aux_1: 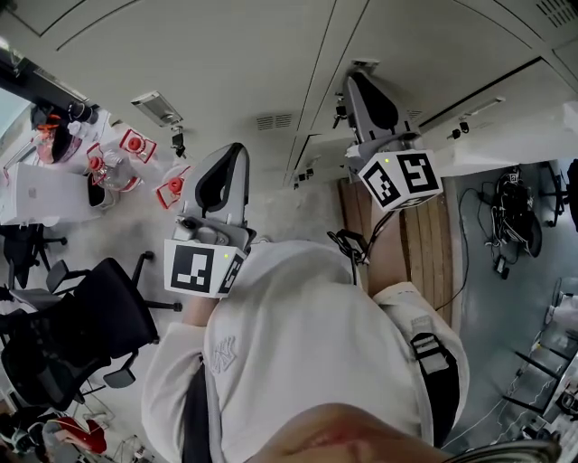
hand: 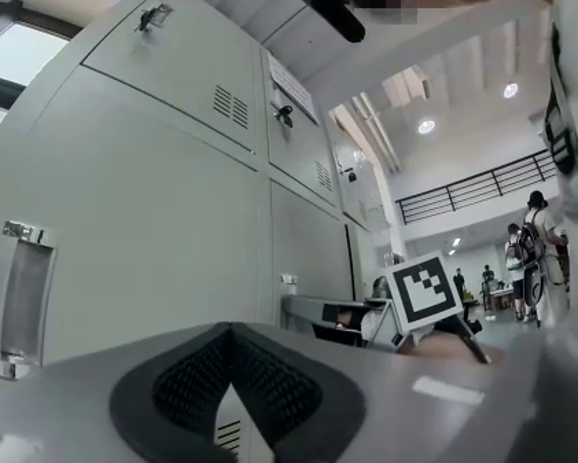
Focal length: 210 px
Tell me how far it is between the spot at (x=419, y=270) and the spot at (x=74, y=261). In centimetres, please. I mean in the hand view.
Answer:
Approximately 29.9 cm
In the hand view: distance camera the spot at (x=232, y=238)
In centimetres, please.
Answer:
Approximately 23.0 cm
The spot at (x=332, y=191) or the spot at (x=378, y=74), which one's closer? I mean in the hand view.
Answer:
The spot at (x=332, y=191)
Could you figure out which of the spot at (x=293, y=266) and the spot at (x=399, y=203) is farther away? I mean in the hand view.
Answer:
The spot at (x=399, y=203)
